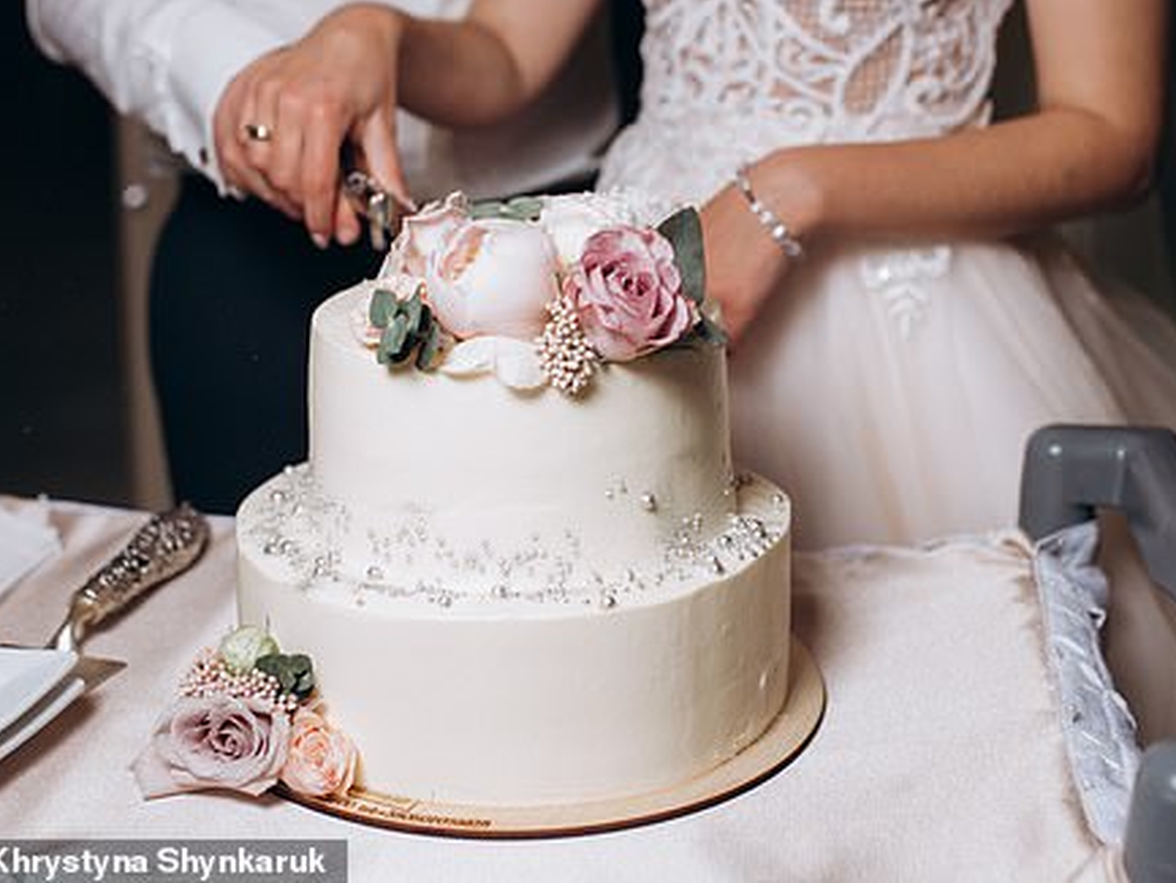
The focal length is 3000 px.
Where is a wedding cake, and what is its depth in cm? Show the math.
Pixel: (525, 517)
Endpoints: (503, 207), (552, 800)
Size in the image = sqrt((552 - 503)^2 + (800 - 207)^2) = 595 px
True size: about 26.5 cm
Distance from the camera = focal length * true size / size in the image = 3000 * 26.5 / 595 = 133.6 cm
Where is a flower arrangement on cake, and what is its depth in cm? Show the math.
Pixel: (539, 289)
Endpoints: (357, 313), (704, 278)
Size in the image = sqrt((704 - 357)^2 + (313 - 278)^2) = 349 px
True size: about 15.4 cm
Distance from the camera = focal length * true size / size in the image = 3000 * 15.4 / 349 = 132.4 cm
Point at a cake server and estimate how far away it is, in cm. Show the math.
Pixel: (129, 582)
Endpoints: (69, 650), (194, 509)
Size in the image = sqrt((194 - 69)^2 + (650 - 509)^2) = 188 px
True size: about 9.9 cm
Distance from the camera = focal length * true size / size in the image = 3000 * 9.9 / 188 = 158.0 cm
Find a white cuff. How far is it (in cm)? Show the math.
Pixel: (207, 77)
Endpoints: (186, 158), (229, 6)
Size in the image = sqrt((229 - 186)^2 + (158 - 6)^2) = 158 px
True size: about 10.0 cm
Distance from the camera = focal length * true size / size in the image = 3000 * 10.0 / 158 = 189.9 cm
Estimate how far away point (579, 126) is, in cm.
225.6
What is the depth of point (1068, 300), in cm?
199.8
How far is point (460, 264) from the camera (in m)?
1.322
